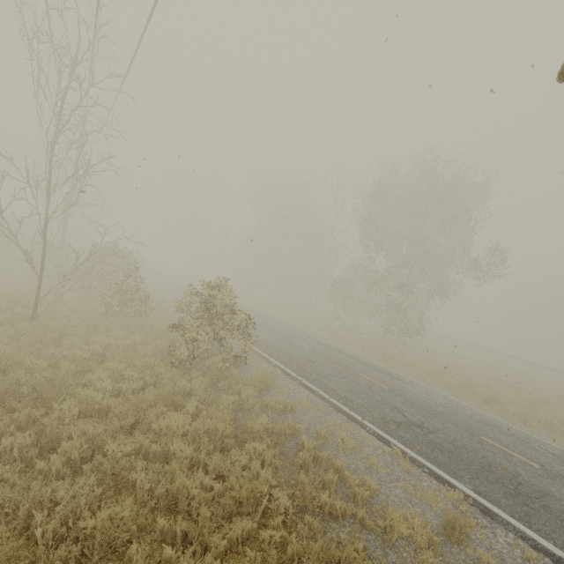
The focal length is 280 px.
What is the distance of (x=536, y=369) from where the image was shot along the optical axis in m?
30.1

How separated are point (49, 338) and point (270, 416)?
7472 mm

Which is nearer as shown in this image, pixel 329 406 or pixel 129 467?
pixel 129 467

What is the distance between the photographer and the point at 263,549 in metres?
4.45

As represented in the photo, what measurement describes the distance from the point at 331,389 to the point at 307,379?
42.4 inches

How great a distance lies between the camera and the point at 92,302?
15055 mm

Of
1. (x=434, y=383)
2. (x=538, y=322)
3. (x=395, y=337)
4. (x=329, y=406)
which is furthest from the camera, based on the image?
(x=538, y=322)

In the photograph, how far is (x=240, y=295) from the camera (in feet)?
108

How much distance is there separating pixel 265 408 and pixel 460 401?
10.7 metres

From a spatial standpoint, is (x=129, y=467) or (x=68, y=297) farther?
(x=68, y=297)

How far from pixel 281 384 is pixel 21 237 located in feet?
97.9

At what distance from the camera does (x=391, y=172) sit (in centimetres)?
2478

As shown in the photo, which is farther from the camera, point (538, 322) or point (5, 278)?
point (538, 322)

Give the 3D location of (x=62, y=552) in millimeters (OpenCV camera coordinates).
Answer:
(-2671, 3281, 3426)

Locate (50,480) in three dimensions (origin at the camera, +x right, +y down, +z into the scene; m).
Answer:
(-3.55, 3.05, 4.32)

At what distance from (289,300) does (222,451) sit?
84.6ft

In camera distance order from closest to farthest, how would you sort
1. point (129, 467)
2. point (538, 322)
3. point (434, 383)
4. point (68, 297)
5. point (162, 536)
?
point (162, 536)
point (129, 467)
point (68, 297)
point (434, 383)
point (538, 322)
